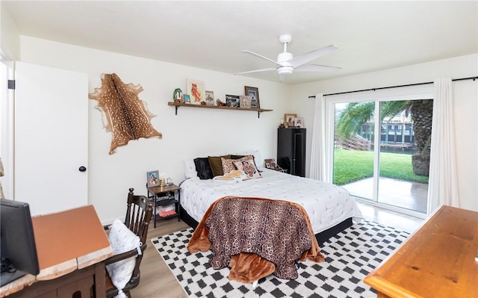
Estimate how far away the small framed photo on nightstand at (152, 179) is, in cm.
361.7
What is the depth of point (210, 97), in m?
4.176
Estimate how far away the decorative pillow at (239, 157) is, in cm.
428.9
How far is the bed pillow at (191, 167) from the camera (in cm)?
392.0
